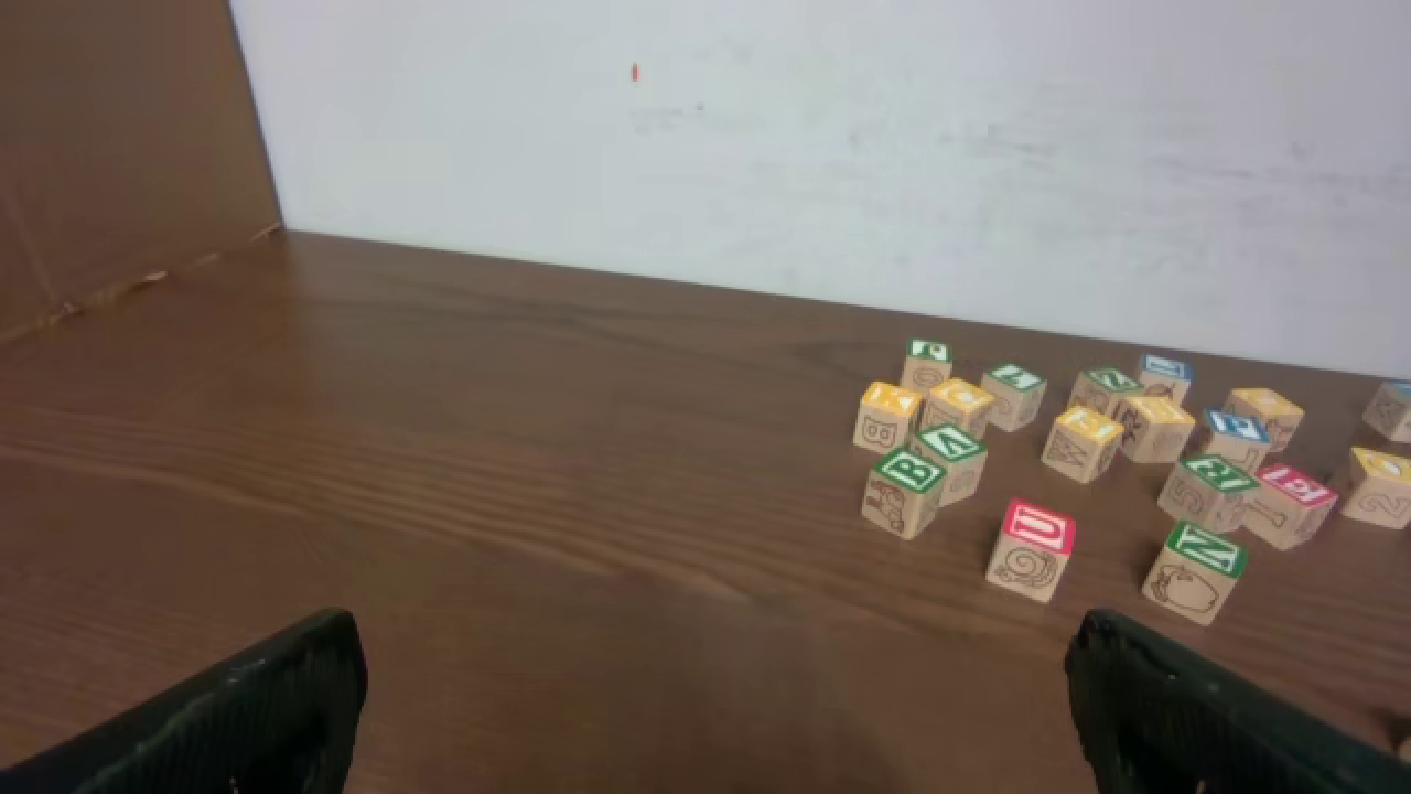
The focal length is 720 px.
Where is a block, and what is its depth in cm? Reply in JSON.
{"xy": [1030, 552], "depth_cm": 32.4}
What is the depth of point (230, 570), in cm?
31.8
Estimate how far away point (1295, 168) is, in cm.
50.5
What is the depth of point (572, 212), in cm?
62.7
